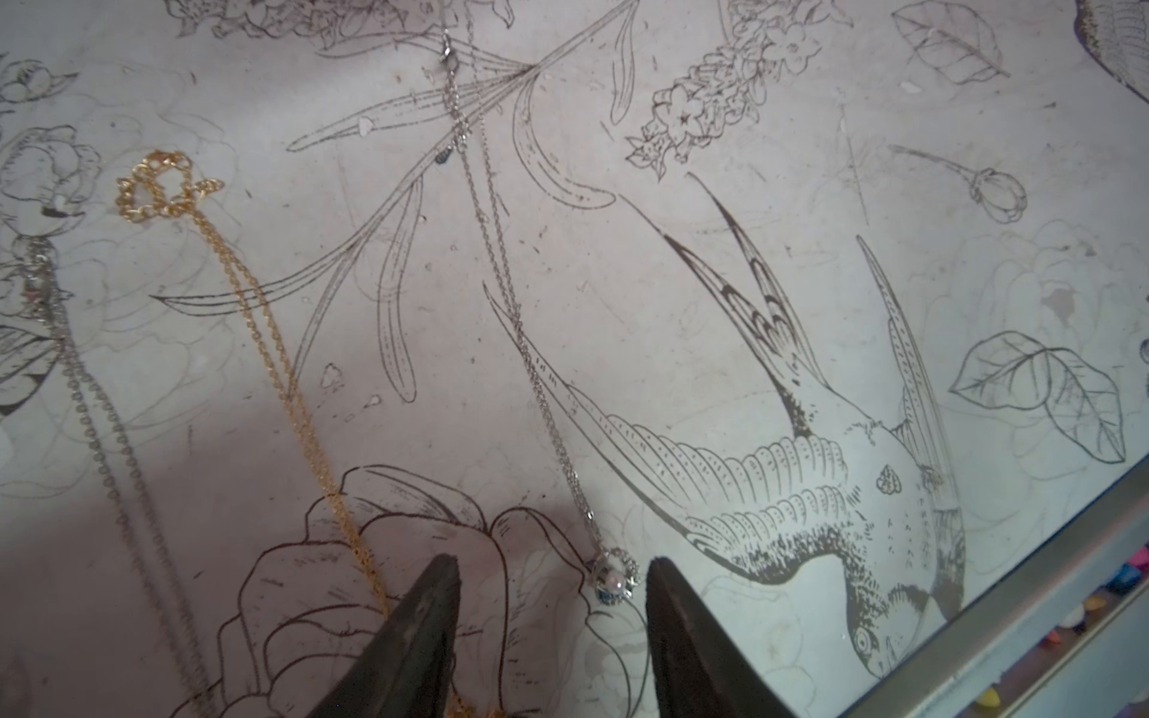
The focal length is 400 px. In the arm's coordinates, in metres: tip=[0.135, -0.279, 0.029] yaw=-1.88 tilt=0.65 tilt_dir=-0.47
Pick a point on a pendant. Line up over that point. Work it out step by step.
Pendant: pixel (612, 566)
Spot straight below the gripper: (547, 549)
Error right in the image ≈ 0.019 m
Error up in the image ≈ -0.004 m
Image right, in the arm's axes = (cos(yaw), sin(yaw)) = (cos(-1.88), sin(-1.88)) = (-0.304, -0.953)
Image up, in the arm's axes = (-sin(yaw), cos(yaw)) = (0.953, -0.304)
Move = error right · image right + error up · image up = 0.019 · (-0.304, -0.953) + (-0.004) · (0.953, -0.304) = (-0.010, -0.017) m
New position = tip + move = (0.135, -0.279) + (-0.010, -0.017) = (0.125, -0.296) m
Length of the move = √((-0.010)² + (-0.017)²) = 0.01972 m
Lined up already (within 0.02 m)? 0.01972 < 0.02, so yes
